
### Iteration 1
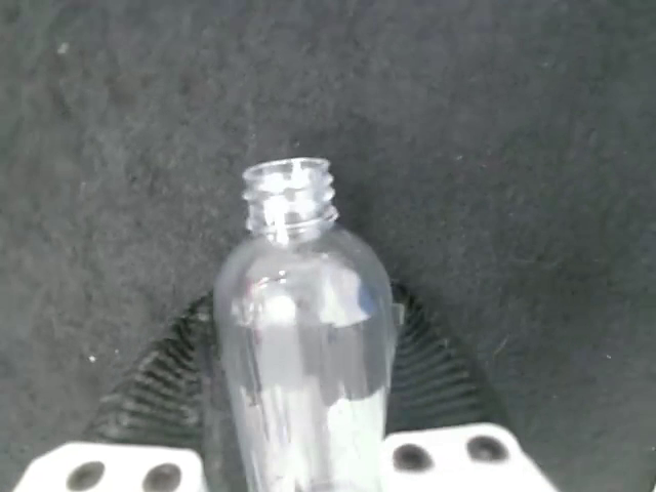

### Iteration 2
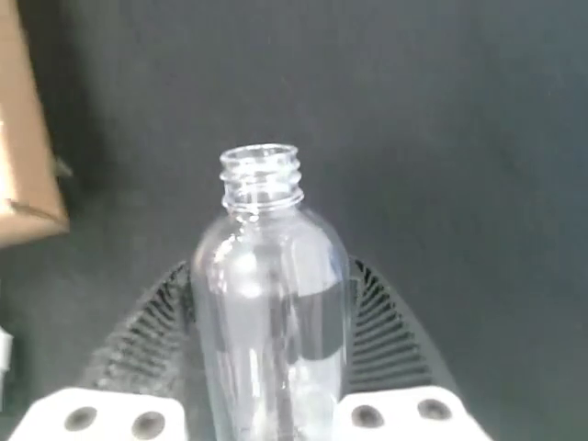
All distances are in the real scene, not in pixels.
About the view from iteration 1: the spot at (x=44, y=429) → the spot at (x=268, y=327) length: 10cm
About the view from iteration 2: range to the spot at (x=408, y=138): 25cm
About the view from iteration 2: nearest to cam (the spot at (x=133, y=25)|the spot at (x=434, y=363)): The spot at (x=434, y=363)
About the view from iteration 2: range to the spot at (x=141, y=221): 23cm
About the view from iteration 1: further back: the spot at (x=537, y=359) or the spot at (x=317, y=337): The spot at (x=537, y=359)
